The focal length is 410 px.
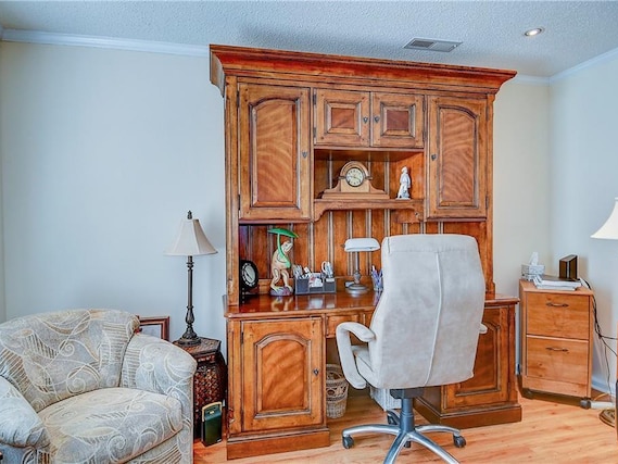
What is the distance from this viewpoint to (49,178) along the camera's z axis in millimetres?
2578

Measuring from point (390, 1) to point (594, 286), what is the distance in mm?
2596

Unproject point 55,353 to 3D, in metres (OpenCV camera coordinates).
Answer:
(-1.25, 0.60, 1.97)

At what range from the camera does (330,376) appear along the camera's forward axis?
9.12ft

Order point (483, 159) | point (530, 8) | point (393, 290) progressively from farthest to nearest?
1. point (483, 159)
2. point (530, 8)
3. point (393, 290)

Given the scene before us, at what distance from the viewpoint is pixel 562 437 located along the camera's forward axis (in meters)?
2.52

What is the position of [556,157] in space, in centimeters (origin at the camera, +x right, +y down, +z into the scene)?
(206, -62, 348)

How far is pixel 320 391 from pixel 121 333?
1171 millimetres

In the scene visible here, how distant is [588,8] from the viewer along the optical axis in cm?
237

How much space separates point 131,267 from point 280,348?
1193mm

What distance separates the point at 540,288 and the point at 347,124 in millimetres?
1798

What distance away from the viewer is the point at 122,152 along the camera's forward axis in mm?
2699

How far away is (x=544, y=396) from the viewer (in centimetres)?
301

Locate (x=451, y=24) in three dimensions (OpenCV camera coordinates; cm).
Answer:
(86, -126, 252)

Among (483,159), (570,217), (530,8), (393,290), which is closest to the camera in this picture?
(393,290)

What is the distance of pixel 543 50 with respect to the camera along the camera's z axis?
295 centimetres

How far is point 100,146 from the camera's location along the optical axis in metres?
2.66

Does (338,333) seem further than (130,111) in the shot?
No

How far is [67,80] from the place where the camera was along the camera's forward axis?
2596 mm

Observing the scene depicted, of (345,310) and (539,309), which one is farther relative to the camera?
(539,309)

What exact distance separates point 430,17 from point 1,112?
8.83 ft

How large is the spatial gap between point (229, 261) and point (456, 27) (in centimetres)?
201

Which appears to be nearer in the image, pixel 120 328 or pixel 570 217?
pixel 120 328
